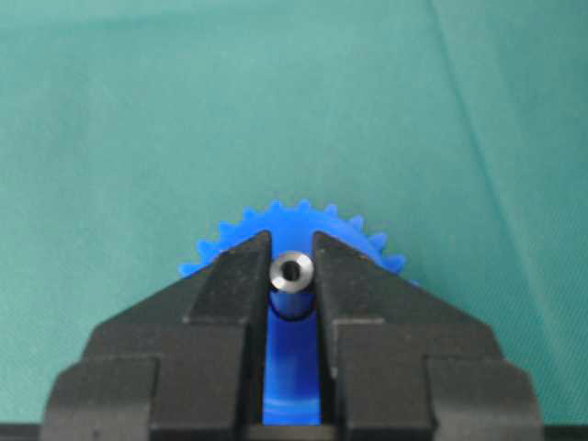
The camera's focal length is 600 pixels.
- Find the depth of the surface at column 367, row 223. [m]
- 0.229 metres.
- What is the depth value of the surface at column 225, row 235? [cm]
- 18.0 centimetres.
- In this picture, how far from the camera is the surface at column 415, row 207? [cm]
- 23.1 centimetres.
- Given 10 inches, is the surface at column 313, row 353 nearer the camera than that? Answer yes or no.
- Yes.
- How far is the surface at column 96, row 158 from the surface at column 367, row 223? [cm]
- 11.3 centimetres.
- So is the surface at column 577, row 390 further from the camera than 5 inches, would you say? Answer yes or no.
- Yes.
